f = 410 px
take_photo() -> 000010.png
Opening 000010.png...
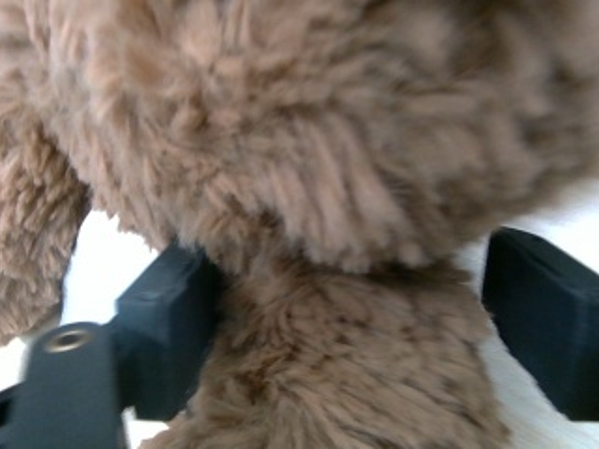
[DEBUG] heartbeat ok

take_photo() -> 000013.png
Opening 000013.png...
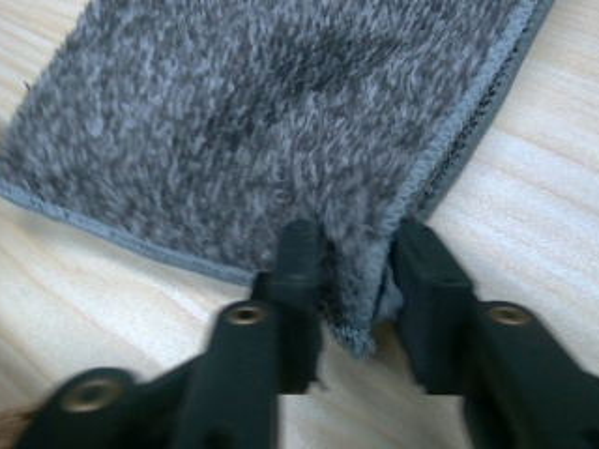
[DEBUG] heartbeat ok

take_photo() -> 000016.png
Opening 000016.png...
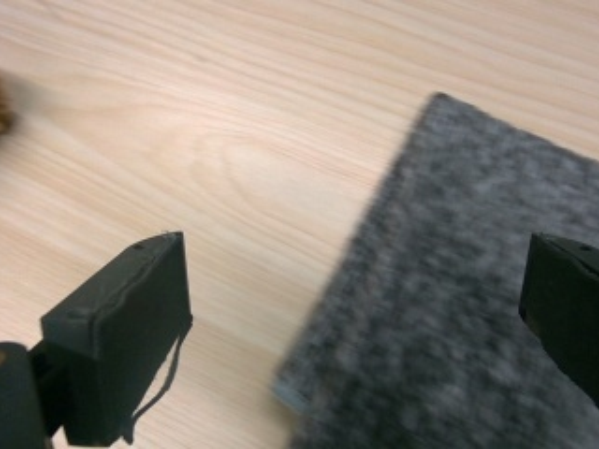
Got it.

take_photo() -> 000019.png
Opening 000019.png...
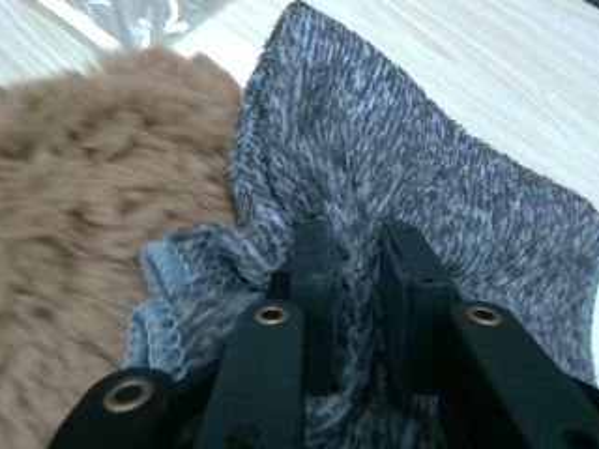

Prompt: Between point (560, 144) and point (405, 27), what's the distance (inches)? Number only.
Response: 5.0

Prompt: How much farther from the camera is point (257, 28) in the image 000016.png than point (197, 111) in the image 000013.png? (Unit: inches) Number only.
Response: 4.0

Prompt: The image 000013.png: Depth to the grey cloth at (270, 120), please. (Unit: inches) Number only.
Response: 4.4

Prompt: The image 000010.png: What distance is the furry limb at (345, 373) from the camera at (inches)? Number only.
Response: 2.9

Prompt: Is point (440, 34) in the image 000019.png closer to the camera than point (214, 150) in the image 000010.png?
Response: no

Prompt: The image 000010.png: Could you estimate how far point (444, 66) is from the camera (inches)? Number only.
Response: 2.4

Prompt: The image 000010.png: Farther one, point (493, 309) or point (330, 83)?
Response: point (493, 309)

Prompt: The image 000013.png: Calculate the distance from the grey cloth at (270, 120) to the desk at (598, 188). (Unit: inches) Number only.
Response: 3.7

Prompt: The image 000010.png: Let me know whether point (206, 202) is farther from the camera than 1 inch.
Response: yes

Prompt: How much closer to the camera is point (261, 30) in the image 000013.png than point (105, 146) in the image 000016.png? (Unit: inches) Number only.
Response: 2.2

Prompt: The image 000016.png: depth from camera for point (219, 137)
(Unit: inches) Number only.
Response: 7.3

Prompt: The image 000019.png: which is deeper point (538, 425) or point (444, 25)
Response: point (444, 25)

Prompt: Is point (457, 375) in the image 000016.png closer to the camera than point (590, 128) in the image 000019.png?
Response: yes

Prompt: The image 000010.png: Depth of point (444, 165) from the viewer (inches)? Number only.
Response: 2.6

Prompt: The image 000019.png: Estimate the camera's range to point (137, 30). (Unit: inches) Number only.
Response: 10.6

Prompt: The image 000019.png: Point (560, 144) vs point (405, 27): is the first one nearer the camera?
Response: yes

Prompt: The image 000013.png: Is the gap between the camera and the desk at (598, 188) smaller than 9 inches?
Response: yes

